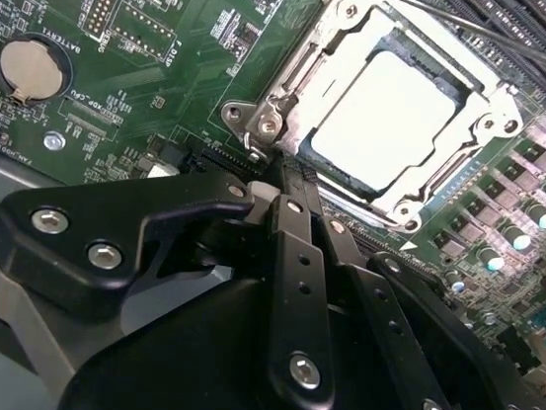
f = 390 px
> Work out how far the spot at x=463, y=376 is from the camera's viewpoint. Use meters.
The depth is 0.092 m.
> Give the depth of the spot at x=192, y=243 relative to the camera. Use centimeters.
Roughly 10.9 cm from the viewpoint.
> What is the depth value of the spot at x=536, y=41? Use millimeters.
About 140 mm from the camera.
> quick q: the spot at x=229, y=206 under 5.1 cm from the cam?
no
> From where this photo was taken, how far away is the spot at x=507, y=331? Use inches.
It's roughly 8.8 in from the lens.
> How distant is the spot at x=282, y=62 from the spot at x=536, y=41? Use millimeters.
They're about 91 mm apart.
